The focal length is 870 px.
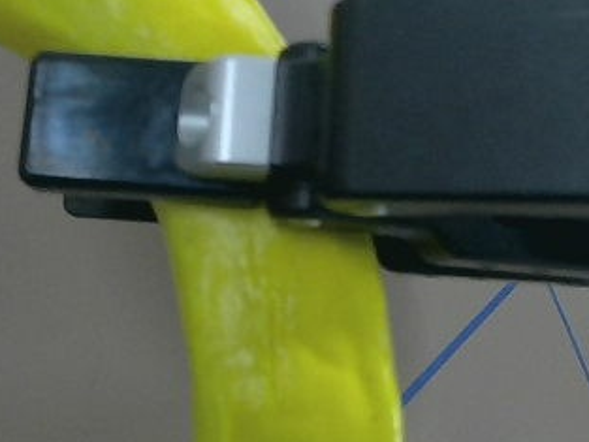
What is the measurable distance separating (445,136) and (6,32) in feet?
0.33

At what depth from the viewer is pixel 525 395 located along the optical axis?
950 millimetres

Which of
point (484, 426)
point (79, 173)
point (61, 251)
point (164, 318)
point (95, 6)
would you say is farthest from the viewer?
point (484, 426)

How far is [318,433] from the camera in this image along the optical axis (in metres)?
0.15

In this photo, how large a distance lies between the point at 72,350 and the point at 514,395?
547 mm

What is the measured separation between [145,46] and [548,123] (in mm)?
77

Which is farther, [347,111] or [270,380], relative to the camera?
[270,380]

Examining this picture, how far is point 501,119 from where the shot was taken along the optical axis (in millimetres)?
109

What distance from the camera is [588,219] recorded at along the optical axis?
117 mm

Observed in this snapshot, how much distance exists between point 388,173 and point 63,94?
5.6cm

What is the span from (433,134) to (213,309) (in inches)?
2.16

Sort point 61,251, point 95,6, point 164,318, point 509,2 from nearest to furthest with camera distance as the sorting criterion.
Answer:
1. point 509,2
2. point 95,6
3. point 61,251
4. point 164,318

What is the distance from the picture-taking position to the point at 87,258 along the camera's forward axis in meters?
0.56

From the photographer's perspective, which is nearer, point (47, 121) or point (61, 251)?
point (47, 121)

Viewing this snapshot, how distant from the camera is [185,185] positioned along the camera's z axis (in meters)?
0.14

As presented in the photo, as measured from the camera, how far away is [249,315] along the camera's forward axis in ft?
0.48

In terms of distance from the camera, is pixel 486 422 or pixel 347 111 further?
pixel 486 422

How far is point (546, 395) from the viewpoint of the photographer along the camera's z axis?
0.98 meters

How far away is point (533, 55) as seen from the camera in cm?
10.9

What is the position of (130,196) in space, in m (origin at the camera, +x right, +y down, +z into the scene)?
(-0.026, -0.004, 0.137)

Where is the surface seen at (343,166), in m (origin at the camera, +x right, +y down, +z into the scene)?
(0.006, -0.007, 0.113)

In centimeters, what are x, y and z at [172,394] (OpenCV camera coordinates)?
(-8.2, 11.6, 58.4)

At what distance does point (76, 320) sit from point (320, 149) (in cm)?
44.7
